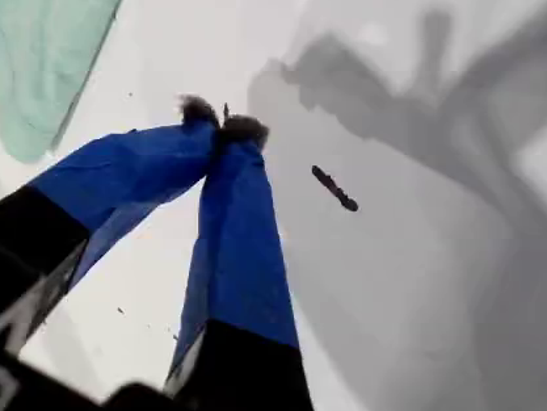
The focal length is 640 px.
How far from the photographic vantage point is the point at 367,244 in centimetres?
19.3

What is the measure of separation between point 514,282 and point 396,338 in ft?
0.136

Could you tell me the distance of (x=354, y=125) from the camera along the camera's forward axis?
0.186m

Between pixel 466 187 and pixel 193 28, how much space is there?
0.110 metres

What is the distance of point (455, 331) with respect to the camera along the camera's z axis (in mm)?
180

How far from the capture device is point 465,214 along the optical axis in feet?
0.558

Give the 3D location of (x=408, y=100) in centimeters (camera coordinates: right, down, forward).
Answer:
(3.5, -2.8, 17.3)

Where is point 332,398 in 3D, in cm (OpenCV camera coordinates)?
(1.9, 6.4, 21.8)

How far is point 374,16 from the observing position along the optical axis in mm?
174

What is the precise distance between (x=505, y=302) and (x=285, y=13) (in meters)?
0.101

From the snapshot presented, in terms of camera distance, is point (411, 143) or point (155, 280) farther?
point (155, 280)

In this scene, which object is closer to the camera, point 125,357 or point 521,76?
point 521,76

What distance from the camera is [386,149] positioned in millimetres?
181

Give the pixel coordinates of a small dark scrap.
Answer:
[333, 187]

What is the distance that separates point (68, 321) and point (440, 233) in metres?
0.242

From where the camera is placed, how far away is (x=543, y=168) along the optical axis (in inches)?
6.07

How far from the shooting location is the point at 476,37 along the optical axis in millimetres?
157
